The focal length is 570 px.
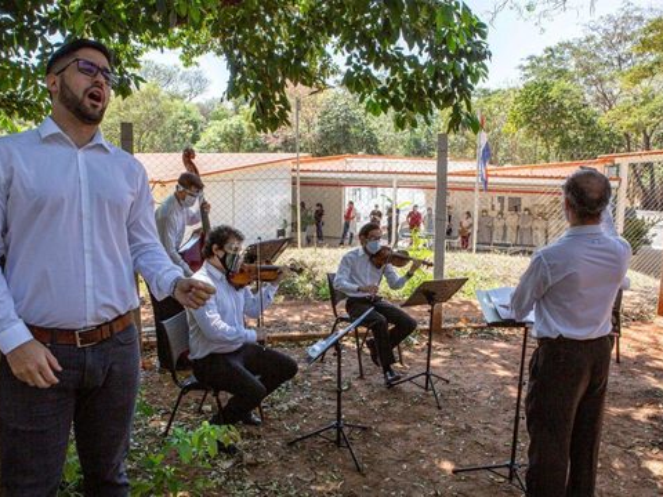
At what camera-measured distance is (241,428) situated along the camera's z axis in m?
4.38

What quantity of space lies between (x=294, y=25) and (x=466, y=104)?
1.90 meters

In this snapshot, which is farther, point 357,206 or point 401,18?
point 357,206

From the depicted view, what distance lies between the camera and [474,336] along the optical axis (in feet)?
22.7

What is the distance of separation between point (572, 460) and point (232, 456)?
219cm

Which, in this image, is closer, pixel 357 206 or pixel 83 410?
pixel 83 410

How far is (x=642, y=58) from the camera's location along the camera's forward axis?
943 inches

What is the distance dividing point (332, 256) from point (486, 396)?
7.81m

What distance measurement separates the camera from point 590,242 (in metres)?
2.84

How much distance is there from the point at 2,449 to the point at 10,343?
45 centimetres

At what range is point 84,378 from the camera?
2.01m

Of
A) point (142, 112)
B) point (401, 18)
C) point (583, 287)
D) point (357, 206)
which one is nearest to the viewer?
point (583, 287)

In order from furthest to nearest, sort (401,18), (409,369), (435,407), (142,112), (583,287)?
(142,112) → (409,369) → (435,407) → (401,18) → (583,287)

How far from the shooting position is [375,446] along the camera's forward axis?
4.18 m

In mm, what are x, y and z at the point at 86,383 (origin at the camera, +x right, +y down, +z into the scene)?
(-844, 465, 2020)

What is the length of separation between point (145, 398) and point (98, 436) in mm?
2971

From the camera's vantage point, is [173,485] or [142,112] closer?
[173,485]

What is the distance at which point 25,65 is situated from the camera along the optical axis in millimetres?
5095

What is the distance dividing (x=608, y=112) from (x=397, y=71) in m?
22.5

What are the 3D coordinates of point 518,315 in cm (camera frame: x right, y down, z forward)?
(101, 36, 305)

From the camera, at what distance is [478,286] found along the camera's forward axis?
32.2 ft

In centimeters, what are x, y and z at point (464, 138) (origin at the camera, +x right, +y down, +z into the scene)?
(832, -685, 3531)

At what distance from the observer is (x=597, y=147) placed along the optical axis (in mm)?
26835
